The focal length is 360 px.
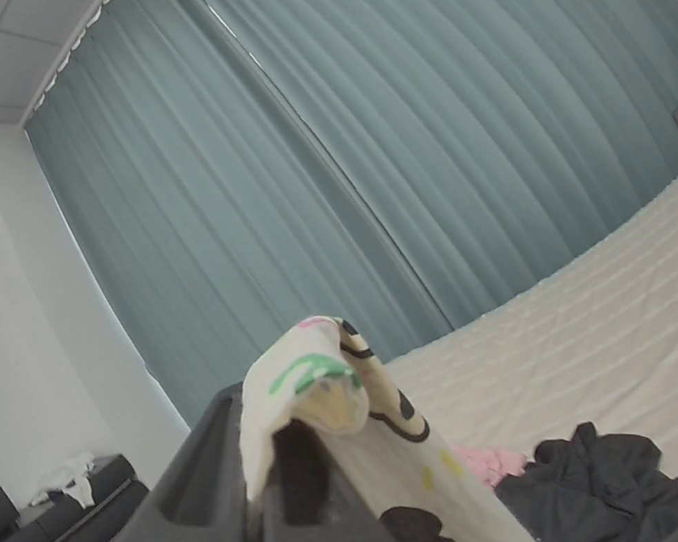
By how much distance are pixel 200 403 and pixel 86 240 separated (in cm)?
126.4

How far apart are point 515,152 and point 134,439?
92.07 inches

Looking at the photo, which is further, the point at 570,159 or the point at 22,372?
the point at 22,372

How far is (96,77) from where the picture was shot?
5.360 feet

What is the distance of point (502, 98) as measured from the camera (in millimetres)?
1313

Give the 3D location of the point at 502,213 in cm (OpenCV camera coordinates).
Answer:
(66.7, -20.8, 144.0)

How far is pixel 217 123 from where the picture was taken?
1564mm

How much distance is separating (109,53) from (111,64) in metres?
0.09

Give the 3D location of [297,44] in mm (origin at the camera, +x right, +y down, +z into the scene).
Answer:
(-144, -987, 1383)

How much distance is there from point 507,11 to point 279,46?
994 mm

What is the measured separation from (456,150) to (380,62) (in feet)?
1.57

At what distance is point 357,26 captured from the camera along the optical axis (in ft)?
4.35

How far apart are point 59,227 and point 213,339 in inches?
50.96

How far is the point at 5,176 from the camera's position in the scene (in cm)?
161.0

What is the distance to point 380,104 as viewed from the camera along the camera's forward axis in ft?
4.61

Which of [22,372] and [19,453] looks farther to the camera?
[22,372]

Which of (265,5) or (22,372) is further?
(22,372)

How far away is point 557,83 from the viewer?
1253 mm

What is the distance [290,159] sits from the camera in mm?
1540

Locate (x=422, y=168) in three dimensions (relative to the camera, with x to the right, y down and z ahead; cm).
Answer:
(35.2, -40.5, 145.0)

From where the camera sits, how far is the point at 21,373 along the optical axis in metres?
1.59
